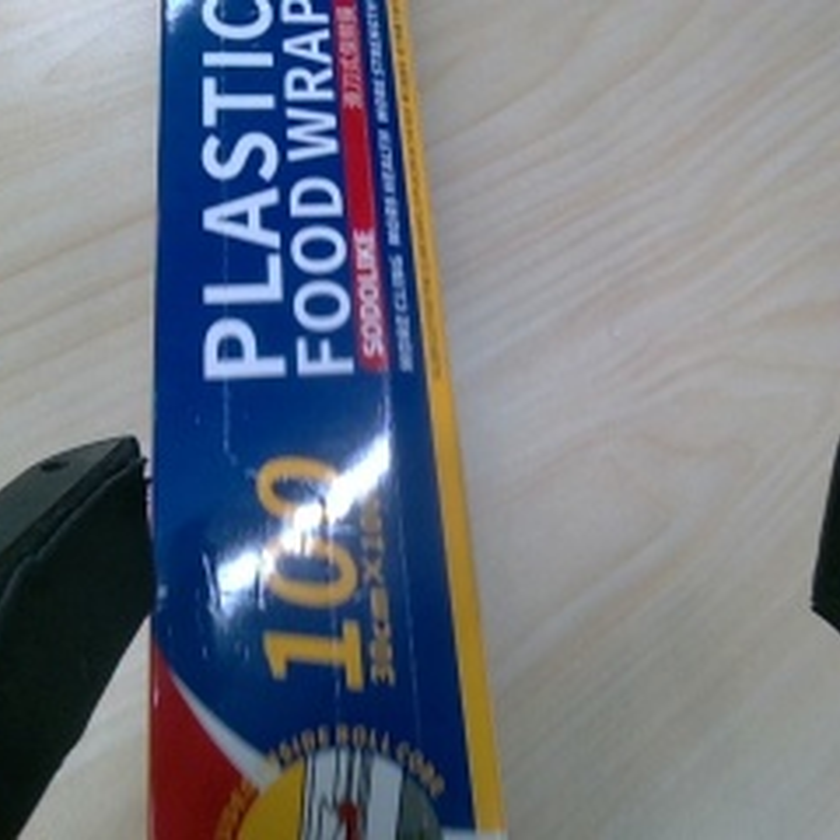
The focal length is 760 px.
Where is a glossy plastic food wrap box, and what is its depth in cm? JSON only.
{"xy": [306, 404], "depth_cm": 12.6}
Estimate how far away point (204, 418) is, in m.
0.123
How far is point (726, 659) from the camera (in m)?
0.182
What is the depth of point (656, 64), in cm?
24.1
